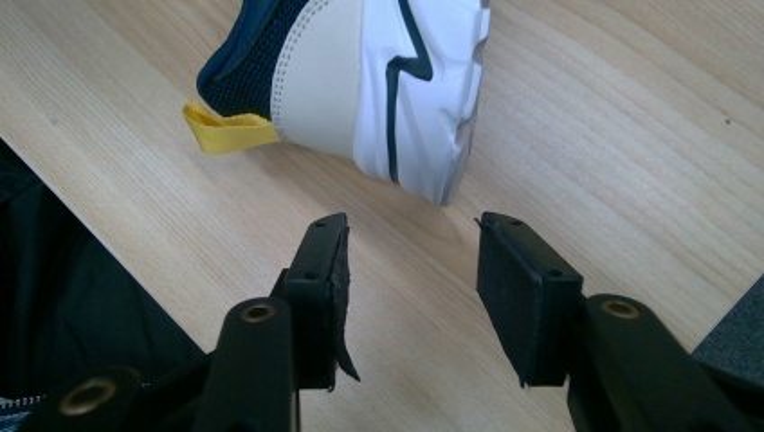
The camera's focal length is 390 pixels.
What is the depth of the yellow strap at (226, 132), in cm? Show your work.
Physical size ~ 3.2 cm
Endpoints: (190, 125), (273, 142)
Size in the image = sqrt((273 - 190)**2 + (142 - 125)**2) = 85 px
Distance = focal length * physical size / size in the image = 390 * 3.2 / 85 = 14.7 cm
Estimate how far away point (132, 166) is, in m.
0.196
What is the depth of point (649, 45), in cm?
17.9
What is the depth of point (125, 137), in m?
0.197
